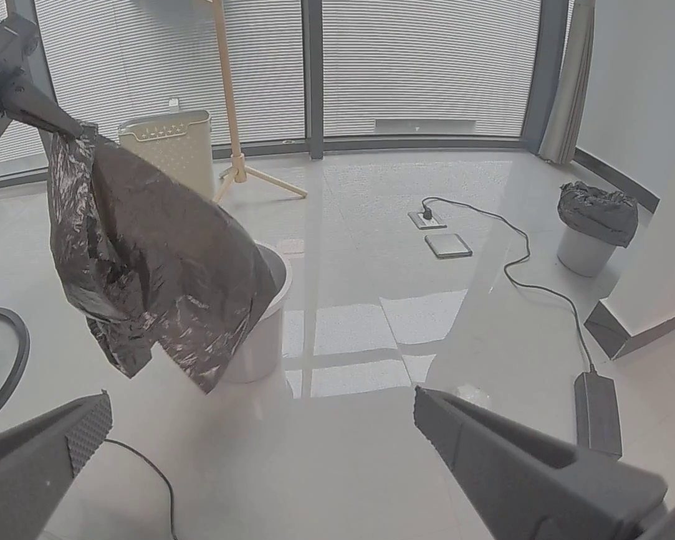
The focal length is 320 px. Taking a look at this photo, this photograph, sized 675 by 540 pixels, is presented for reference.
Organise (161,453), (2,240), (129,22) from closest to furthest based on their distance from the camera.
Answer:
(161,453) → (2,240) → (129,22)

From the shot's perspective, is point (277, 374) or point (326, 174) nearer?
point (277, 374)

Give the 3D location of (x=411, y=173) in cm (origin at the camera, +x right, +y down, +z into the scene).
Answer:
(37.7, -46.6, 157.1)

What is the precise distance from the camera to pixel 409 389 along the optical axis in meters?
0.700

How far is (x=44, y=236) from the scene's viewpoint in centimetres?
98.7

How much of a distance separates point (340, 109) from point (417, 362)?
1398 millimetres

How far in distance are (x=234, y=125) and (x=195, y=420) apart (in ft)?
3.282

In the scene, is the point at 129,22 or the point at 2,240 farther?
the point at 129,22

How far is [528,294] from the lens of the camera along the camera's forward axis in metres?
0.953

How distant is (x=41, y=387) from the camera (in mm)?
543

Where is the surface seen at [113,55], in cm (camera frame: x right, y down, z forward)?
(-108.7, -109.9, 115.5)

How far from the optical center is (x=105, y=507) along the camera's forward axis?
40.8cm

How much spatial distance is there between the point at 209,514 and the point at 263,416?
0.214m

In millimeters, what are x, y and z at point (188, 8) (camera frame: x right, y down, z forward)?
(-651, -1261, 1135)

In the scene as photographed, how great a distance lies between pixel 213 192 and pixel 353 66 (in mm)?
988

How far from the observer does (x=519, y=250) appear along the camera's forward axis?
3.699ft

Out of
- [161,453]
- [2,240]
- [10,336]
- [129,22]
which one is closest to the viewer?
[161,453]

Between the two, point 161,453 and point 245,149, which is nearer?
point 161,453

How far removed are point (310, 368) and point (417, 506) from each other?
0.354m

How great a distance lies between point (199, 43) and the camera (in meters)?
1.259

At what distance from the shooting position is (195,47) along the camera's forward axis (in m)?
1.266

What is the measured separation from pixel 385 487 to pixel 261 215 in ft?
3.187

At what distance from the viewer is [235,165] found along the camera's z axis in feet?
3.881
